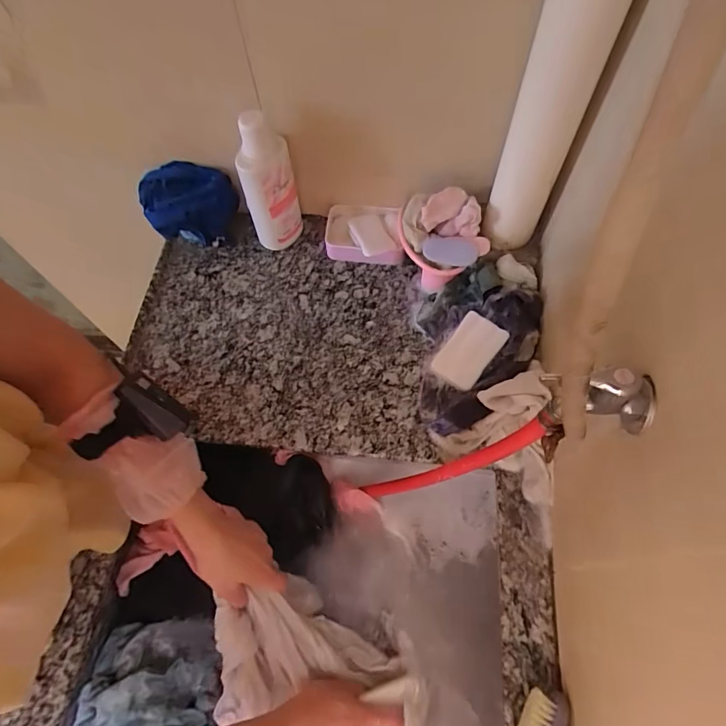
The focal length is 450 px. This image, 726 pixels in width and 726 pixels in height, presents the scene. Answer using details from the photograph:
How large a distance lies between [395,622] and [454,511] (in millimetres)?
173

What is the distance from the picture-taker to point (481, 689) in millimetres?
588

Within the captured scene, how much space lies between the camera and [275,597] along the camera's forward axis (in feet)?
1.807

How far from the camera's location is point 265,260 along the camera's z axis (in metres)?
0.743

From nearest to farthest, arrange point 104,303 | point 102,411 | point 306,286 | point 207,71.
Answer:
1. point 102,411
2. point 207,71
3. point 306,286
4. point 104,303

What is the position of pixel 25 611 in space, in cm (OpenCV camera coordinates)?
(-24.0, 17.6, 32.2)

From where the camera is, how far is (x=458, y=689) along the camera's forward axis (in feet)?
1.918

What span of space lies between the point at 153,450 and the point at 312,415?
223 mm

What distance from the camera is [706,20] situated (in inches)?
6.20

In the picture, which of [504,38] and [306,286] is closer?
[504,38]

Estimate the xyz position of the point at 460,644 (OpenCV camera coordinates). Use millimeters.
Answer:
(131, 380, 613)

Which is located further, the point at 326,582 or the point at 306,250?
the point at 306,250

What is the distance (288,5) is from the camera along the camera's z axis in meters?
0.554

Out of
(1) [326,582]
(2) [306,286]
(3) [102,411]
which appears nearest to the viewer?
(3) [102,411]

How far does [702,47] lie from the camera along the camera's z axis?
164 millimetres

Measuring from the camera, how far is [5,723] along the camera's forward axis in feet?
1.581

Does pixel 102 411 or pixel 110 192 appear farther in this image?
pixel 110 192

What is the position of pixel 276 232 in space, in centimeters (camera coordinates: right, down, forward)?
(-13.4, -20.2, 70.3)

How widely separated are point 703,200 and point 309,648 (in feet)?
1.999

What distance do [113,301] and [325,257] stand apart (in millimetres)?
450

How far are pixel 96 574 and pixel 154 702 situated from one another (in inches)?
6.82

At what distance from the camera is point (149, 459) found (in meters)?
0.448

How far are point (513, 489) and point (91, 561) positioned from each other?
52.5 cm
